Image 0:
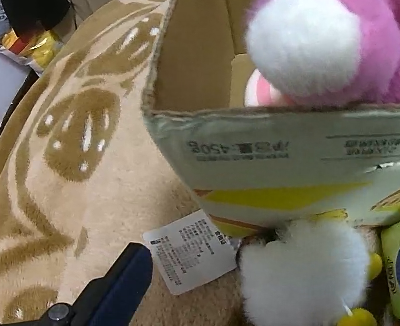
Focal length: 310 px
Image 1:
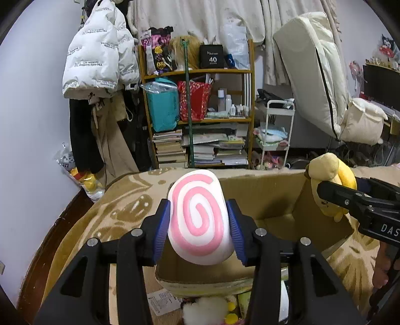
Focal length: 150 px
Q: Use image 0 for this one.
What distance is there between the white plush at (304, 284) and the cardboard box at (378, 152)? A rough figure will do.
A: Roughly 0.06m.
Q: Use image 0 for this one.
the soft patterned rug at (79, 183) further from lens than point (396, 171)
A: Yes
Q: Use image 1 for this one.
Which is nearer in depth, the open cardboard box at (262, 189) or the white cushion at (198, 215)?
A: It looks like the white cushion is nearer.
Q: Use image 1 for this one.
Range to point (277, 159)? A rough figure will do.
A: 1.23m from the camera.
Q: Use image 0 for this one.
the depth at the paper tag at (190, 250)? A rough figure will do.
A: Estimated at 0.17m.
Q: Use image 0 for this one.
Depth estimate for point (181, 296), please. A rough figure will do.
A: 0.16m from the camera.
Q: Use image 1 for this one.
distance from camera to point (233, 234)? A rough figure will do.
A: That's 0.09m.
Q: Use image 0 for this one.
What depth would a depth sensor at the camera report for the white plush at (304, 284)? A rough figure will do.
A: It's roughly 0.10m from the lens.
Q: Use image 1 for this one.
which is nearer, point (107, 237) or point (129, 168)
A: Point (107, 237).
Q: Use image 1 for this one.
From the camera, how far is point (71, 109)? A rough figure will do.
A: Approximately 0.63m.
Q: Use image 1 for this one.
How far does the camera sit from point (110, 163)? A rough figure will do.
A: About 0.92m from the camera.
